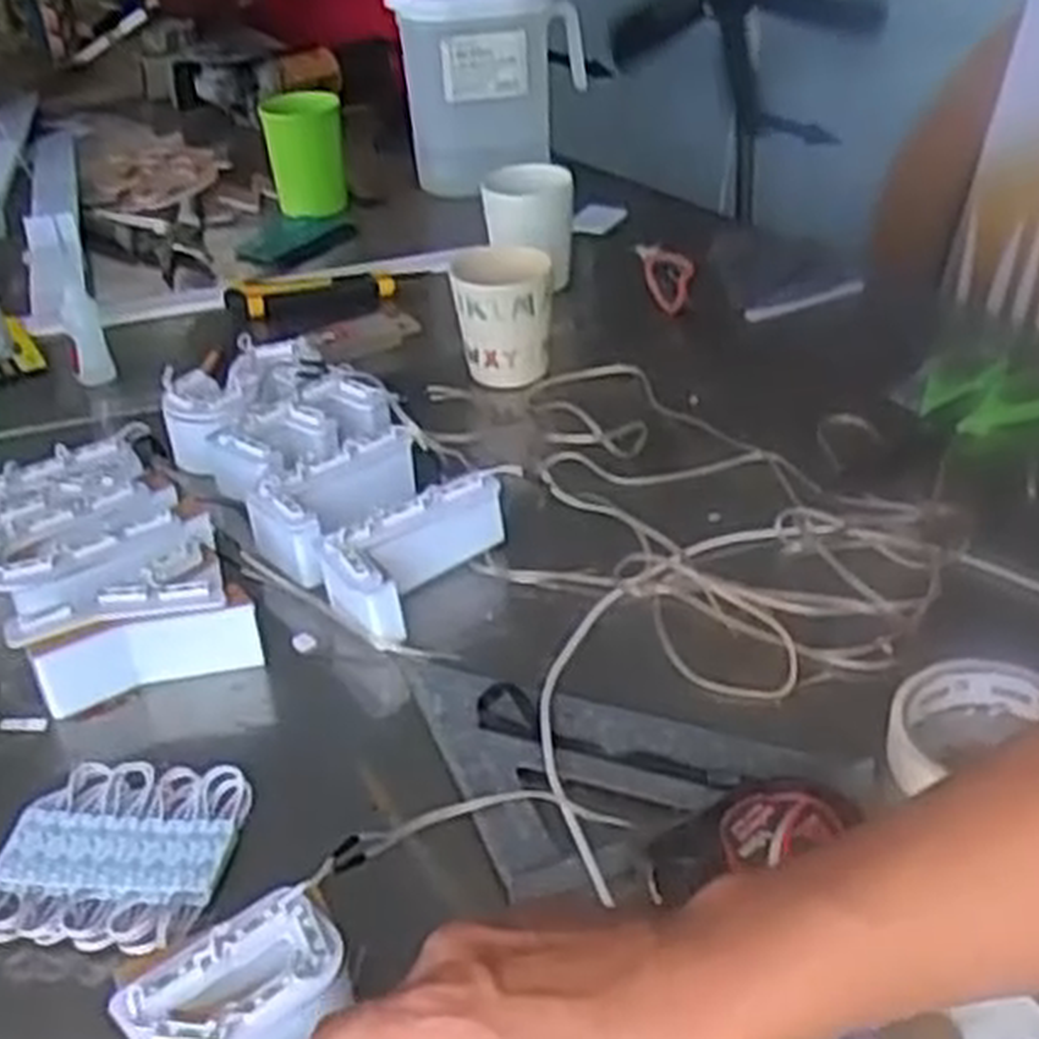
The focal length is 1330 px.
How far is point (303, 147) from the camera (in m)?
1.25
